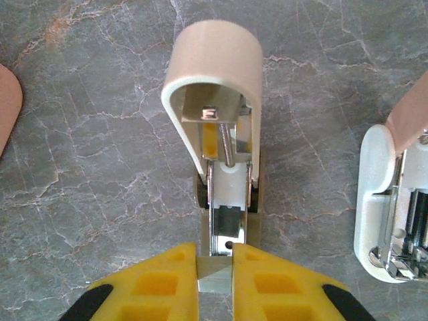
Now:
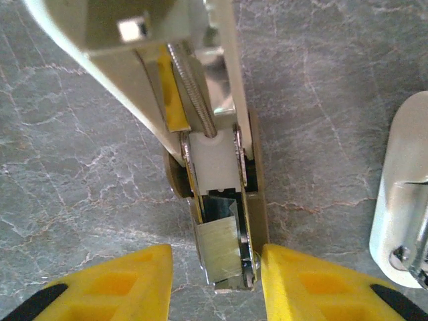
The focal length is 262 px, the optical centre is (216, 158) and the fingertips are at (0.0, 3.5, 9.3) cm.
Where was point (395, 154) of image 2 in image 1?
[364, 172]
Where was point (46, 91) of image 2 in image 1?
[97, 131]
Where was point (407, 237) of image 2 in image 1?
[380, 239]
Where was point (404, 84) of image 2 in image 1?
[367, 118]
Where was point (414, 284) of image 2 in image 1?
[390, 279]
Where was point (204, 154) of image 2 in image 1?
[222, 178]
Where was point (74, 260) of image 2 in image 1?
[112, 266]
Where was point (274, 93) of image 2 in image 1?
[268, 128]
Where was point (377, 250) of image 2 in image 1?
[359, 252]
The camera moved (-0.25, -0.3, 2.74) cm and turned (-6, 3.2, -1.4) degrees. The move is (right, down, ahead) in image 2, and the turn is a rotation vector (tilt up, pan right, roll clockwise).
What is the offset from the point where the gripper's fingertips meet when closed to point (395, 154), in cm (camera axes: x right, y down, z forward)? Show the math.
Same point in image 1: (364, 172)
Lens distortion: small
With the camera's turn undone = (364, 172) rotated by (6, -3.2, 1.4) degrees = (345, 148)
Parallax in x = 345 − 395 = -50 px
Pixels from centre = 345 − 216 = 129 px
Depth = (focal length × move right − pixels from centre × move ahead) / parallax = (262 × (-0.25) − 129 × 2.74) / (-50) = (-65.5 − 353.46) / (-50) = -418.96 / (-50) = 8.4 cm
Right of the camera = (x − centre x) × depth / focal length = (395 − 216) × 8.4 / 262 = 5.7 cm
Down from the camera = (y − centre y) × depth / focal length = (154 − 158) × 8.4 / 262 = -0.1 cm
Offset = (right, down, depth) − fingertips = (5.7, -0.1, 8.4) − (0.0, 3.5, 9.3) = (5.7, -3.6, -0.9) cm
Between the fingers? no
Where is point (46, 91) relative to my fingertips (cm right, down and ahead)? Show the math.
Same point in image 1: (97, 131)
Lens distortion: small
With the camera's turn undone = (97, 131) rotated by (6, -3.2, 1.4) degrees = (78, 98)
Parallax in x = 78 − 46 = 32 px
Pixels from centre = 78 − 216 = -138 px
Depth = (focal length × move right − pixels from centre × move ahead) / parallax = (262 × (-0.25) − (-138) × 2.74) / 32 = (-65.5 − (-378.12)) / 32 = 312.62 / 32 = 9.8 cm
Right of the camera = (x − centre x) × depth / focal length = (46 − 216) × 9.8 / 262 = -6.4 cm
Down from the camera = (y − centre y) × depth / focal length = (91 − 158) × 9.8 / 262 = -2.5 cm
Offset = (right, down, depth) − fingertips = (-6.4, -2.5, 9.8) − (0.0, 3.5, 9.3) = (-6.4, -6.0, 0.5) cm
Between the fingers? no
